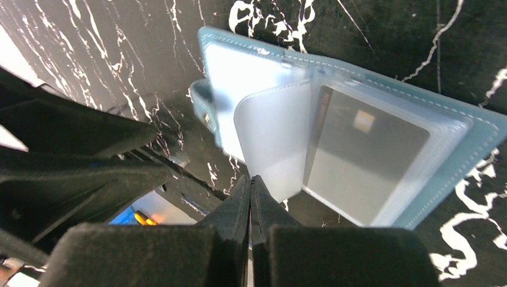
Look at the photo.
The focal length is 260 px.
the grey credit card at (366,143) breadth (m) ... 0.052
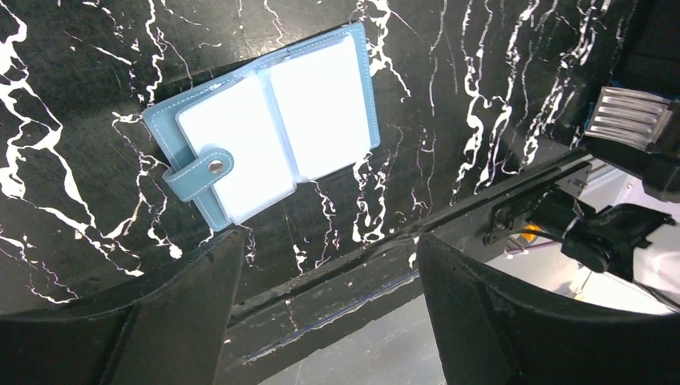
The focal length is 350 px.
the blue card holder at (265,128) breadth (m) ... 0.096
